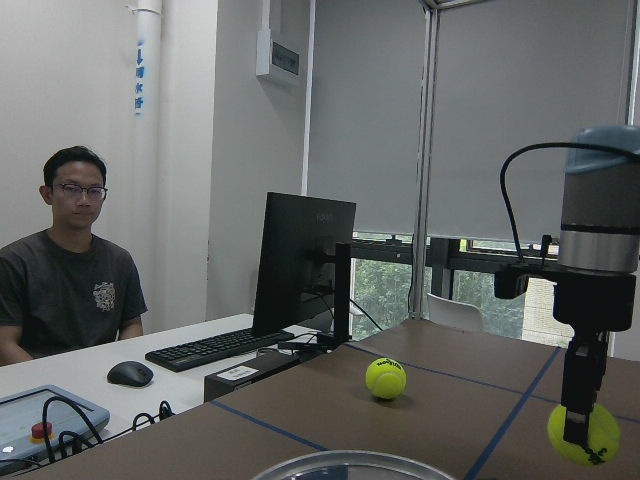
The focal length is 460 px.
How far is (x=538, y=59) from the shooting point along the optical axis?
2156mm

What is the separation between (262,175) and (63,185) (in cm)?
121.1

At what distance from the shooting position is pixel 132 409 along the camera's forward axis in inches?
35.71

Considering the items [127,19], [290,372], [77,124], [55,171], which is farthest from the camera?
[127,19]

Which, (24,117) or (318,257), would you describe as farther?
(24,117)

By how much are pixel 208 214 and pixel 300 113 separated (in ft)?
3.141

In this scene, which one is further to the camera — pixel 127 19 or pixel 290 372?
pixel 127 19

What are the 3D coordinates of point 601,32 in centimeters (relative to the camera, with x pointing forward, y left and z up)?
(203.5, -124.1, 92.5)

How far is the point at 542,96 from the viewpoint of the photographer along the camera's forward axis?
2.152 metres

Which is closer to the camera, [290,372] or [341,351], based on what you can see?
[290,372]

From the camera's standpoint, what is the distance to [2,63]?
1.949 metres

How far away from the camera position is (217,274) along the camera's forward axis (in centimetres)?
228.1

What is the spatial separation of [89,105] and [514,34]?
207.9 centimetres

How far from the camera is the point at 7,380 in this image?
1.007 metres

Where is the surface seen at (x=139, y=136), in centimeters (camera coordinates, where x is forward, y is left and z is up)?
(228.6, 88.9, 52.0)

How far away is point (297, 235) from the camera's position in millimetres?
1091

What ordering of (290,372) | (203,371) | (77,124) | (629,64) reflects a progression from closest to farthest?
(290,372) < (203,371) < (629,64) < (77,124)

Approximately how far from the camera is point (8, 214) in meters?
2.003

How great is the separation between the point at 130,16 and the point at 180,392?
7.166 ft

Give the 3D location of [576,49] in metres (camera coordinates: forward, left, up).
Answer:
(2.083, -1.155, 0.868)

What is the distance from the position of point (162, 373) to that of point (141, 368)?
62mm

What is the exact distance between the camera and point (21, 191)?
2040mm

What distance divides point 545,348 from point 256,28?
2087mm
